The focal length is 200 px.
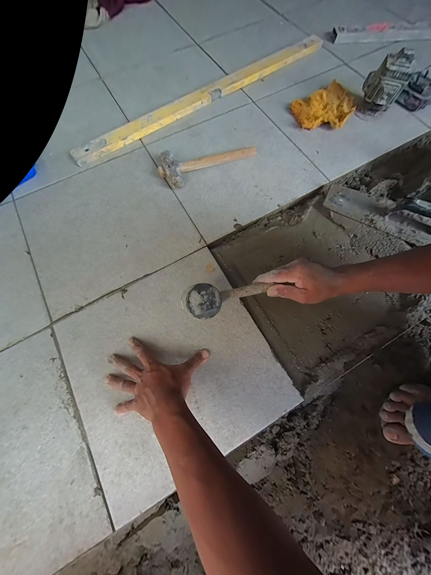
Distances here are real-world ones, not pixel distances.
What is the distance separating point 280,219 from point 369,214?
0.21m

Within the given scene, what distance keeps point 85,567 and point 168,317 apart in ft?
1.43

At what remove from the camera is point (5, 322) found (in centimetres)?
44.9

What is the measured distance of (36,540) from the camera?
13.31 inches

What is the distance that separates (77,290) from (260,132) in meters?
0.69

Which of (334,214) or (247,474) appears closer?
(247,474)

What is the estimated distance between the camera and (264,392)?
395mm

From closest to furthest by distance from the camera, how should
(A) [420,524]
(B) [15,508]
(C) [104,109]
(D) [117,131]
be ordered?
(B) [15,508], (A) [420,524], (D) [117,131], (C) [104,109]

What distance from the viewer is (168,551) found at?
362 millimetres

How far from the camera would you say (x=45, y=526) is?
342 mm

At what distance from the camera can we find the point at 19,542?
1.105ft

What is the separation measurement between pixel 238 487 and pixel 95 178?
29.26 inches

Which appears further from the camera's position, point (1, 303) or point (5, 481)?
point (1, 303)

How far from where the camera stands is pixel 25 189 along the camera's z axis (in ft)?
1.87

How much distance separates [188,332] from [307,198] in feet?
1.59

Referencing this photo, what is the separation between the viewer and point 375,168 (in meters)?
0.59

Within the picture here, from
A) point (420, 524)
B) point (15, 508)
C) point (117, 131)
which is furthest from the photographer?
point (117, 131)

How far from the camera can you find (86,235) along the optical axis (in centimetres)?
51.5

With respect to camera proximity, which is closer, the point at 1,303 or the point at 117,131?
the point at 1,303

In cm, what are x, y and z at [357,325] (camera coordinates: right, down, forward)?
(31.3, 8.4, 43.4)

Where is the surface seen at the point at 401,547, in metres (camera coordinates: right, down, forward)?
(0.359, 0.501, 0.378)

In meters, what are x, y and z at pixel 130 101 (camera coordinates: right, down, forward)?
(-0.298, -0.653, 0.689)

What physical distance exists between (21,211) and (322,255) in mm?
811
